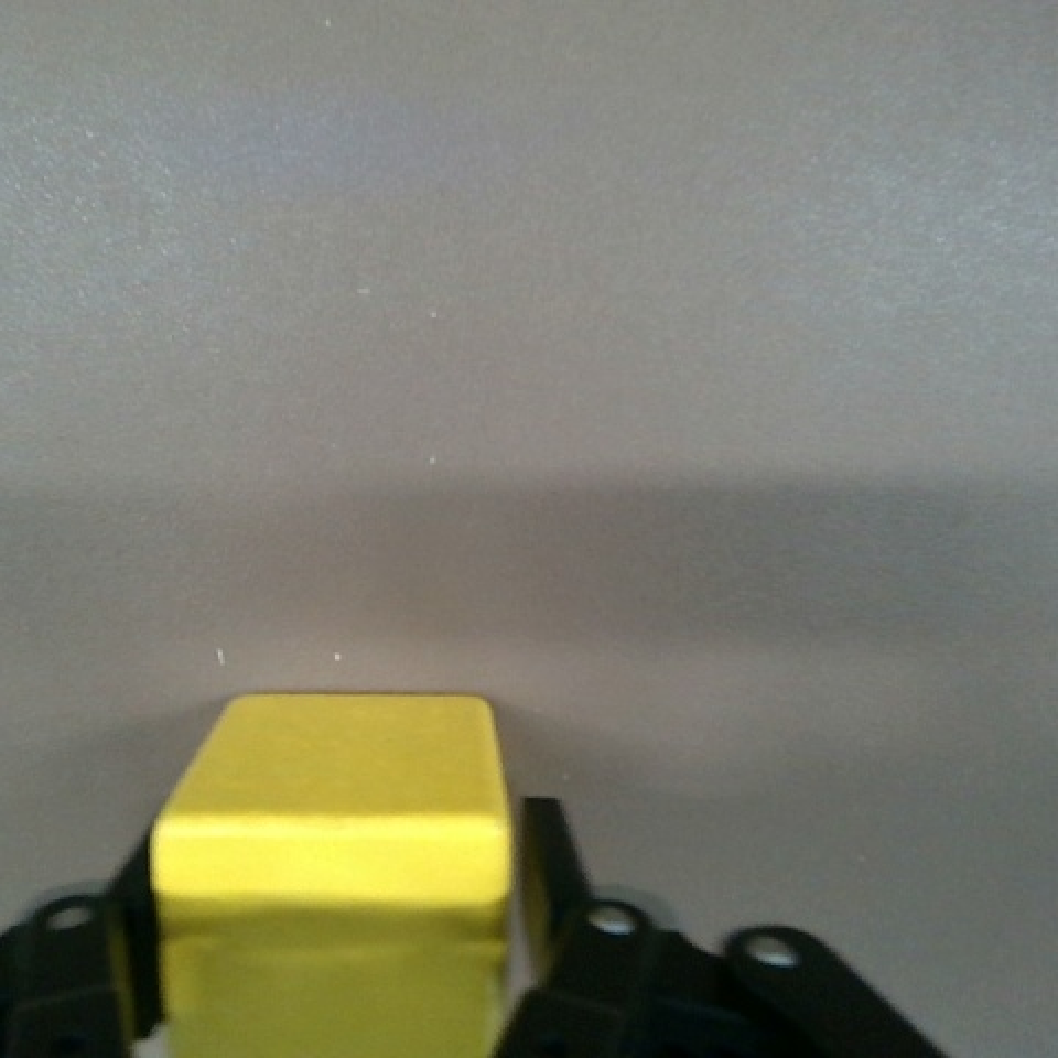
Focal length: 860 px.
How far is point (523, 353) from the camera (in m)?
0.152
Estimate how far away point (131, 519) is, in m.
0.157
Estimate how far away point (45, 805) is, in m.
0.167
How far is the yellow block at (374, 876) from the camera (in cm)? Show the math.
Actual span: about 4.9 cm
Edge pixels: (153, 876), (510, 876)
Span in the image = 510 - 153 = 357 px
Depth = focal length * actual span / span in the image = 860 * 4.9 / 357 = 11.8 cm
